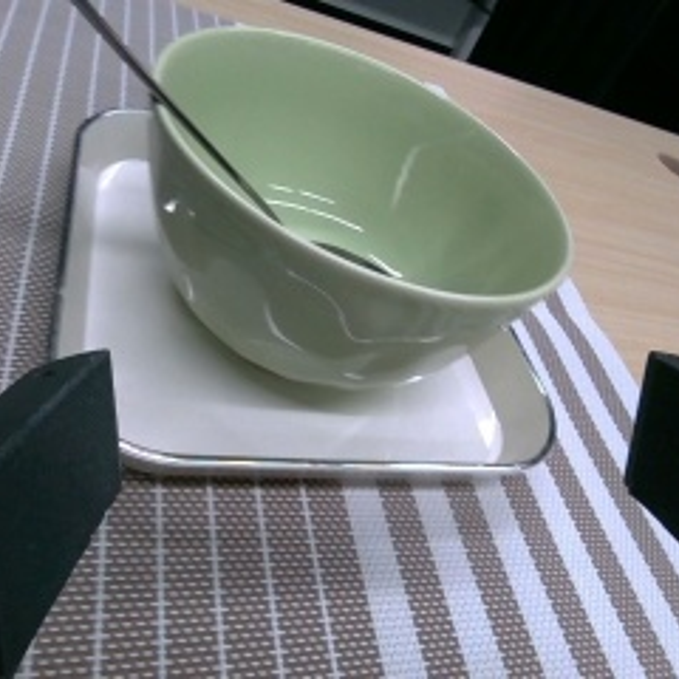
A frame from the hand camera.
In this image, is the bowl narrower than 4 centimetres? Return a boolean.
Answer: false
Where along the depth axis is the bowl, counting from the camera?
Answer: approx. 22.4 centimetres
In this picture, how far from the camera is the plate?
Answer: approx. 16.9 centimetres
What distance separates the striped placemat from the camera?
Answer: approx. 17.3 centimetres
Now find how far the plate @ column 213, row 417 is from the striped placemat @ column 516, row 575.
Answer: approx. 9.6 centimetres
